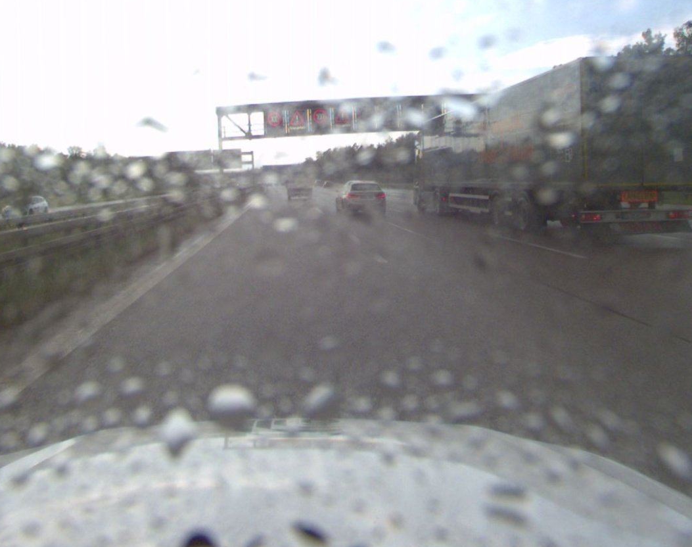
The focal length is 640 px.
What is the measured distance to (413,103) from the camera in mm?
52723

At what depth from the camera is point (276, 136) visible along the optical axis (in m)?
52.3

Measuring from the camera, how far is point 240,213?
29916 millimetres

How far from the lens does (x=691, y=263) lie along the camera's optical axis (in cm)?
1122

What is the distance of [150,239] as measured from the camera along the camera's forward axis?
14.5 m

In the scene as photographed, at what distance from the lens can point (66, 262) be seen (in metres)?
9.74

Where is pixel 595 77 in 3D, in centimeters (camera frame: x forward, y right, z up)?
(1275, 486, 384)

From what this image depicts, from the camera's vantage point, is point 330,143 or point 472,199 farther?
point 330,143

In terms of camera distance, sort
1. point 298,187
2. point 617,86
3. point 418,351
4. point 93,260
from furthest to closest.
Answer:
point 298,187, point 617,86, point 93,260, point 418,351

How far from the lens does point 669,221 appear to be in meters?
13.4

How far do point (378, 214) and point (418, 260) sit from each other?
13.7 metres

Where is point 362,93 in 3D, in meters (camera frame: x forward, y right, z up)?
(52.13, 1.25, 14.83)

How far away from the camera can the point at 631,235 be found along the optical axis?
1323cm

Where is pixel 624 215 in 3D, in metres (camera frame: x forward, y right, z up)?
(13.19, 5.41, 1.19)

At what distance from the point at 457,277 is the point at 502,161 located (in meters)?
9.95

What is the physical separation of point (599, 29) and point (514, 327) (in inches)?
333

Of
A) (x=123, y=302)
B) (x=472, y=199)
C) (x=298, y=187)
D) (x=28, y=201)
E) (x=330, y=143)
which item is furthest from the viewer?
(x=330, y=143)

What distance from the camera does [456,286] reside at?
8963 mm

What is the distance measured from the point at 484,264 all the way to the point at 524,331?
199 inches

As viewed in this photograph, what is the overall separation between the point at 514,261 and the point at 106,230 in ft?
25.0

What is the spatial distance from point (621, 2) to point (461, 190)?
1162cm

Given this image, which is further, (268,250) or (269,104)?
(269,104)

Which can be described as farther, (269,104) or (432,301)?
(269,104)
